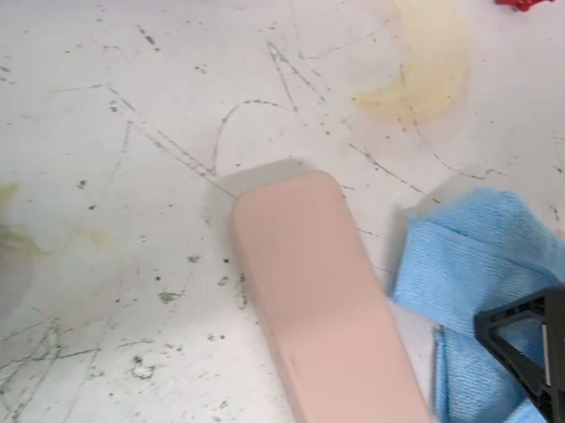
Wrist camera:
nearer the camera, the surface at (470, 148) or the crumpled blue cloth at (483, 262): the crumpled blue cloth at (483, 262)
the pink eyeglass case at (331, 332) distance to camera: 21.8 cm
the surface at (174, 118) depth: 26.2 cm
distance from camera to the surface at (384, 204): 28.3 cm
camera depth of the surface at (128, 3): 27.6 cm
